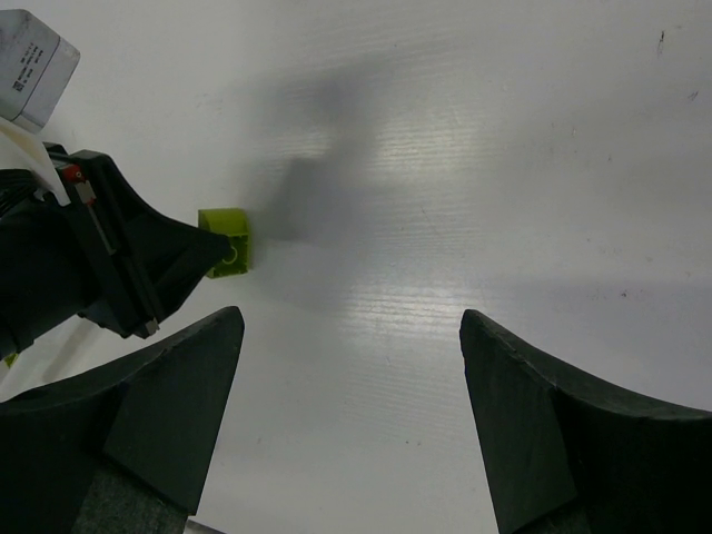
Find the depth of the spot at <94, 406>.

I'd say 0.071 metres.

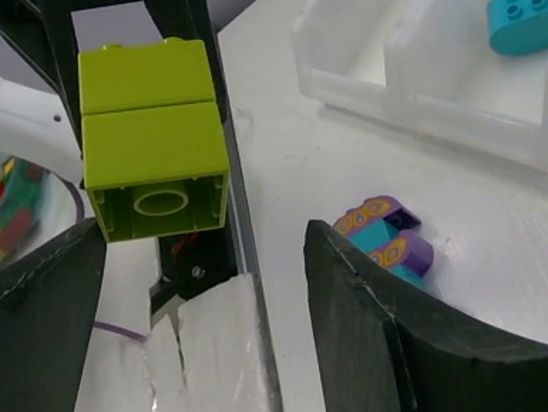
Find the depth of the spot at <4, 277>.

I'd say 0.097 metres.

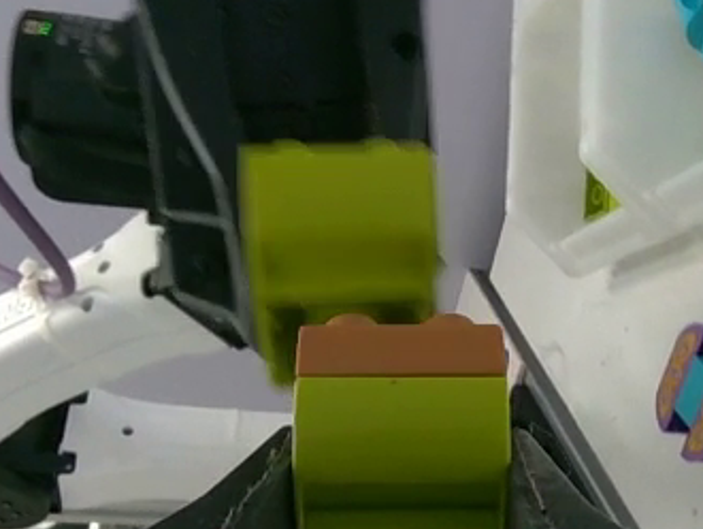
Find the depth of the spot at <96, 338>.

I'd say 0.412 metres.

